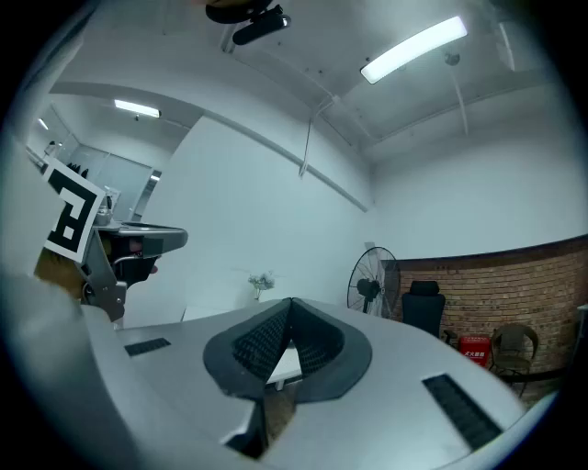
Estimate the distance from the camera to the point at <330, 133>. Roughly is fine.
5 feet

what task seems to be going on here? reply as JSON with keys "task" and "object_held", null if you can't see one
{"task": null, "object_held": null}

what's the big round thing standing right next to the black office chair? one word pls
Fan

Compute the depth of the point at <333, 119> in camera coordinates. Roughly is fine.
5 feet

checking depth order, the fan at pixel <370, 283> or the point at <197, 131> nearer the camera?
the point at <197, 131>

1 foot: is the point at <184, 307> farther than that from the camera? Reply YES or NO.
YES

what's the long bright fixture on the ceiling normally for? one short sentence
It lights up the room.

